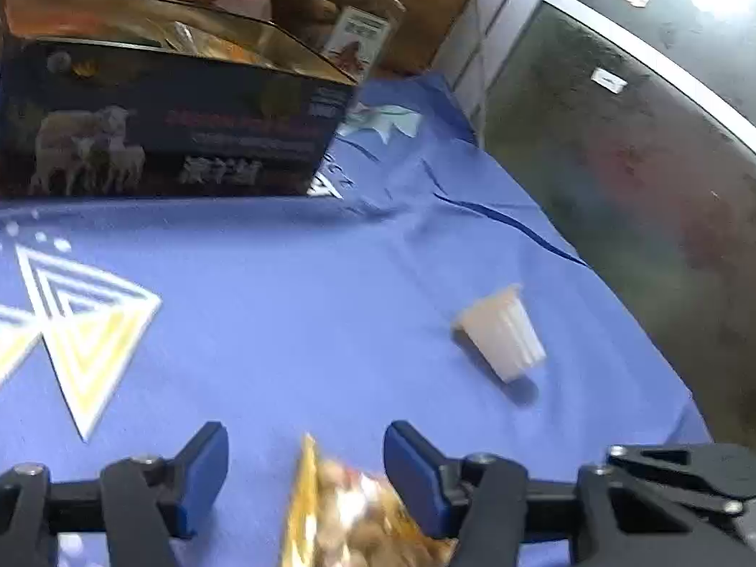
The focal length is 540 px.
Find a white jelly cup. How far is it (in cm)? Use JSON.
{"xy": [502, 334], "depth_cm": 27.8}
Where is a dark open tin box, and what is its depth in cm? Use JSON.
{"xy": [164, 124], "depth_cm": 24.5}
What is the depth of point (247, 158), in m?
0.29
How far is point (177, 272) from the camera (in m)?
0.23
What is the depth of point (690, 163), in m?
0.46
